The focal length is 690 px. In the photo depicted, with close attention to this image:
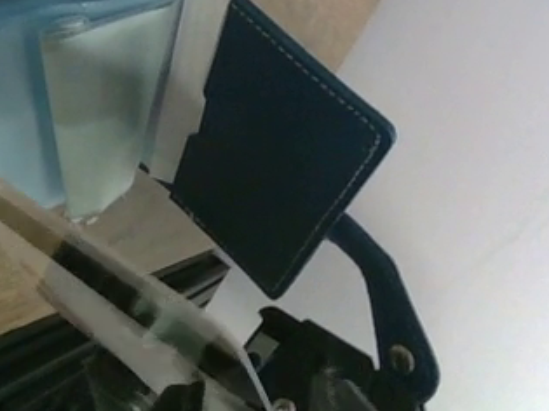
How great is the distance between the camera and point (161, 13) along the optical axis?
0.187 meters

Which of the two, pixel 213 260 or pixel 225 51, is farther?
pixel 213 260

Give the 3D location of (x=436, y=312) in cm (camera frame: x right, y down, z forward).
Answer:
(16.6, 10.9, 71.1)

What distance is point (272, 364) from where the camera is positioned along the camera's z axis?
225 mm

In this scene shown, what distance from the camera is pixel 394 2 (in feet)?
2.275

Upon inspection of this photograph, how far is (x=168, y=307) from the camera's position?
0.119m

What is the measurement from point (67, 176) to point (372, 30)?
552 millimetres

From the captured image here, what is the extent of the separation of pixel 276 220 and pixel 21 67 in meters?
0.083

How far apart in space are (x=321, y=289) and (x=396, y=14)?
298 millimetres

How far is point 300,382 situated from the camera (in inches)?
8.68

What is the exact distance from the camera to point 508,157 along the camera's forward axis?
684mm

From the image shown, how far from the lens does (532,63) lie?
0.673 metres

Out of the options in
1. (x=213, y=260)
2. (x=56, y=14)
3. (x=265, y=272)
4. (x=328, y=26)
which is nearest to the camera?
(x=56, y=14)

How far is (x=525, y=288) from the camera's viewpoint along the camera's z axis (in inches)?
27.18

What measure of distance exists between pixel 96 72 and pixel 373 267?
0.095 m

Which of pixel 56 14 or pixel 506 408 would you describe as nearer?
pixel 56 14

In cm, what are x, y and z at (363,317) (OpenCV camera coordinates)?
(9.3, 11.7, 72.8)

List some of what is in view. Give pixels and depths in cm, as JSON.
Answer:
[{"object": "blue card holder", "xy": [283, 147], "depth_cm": 19.2}]
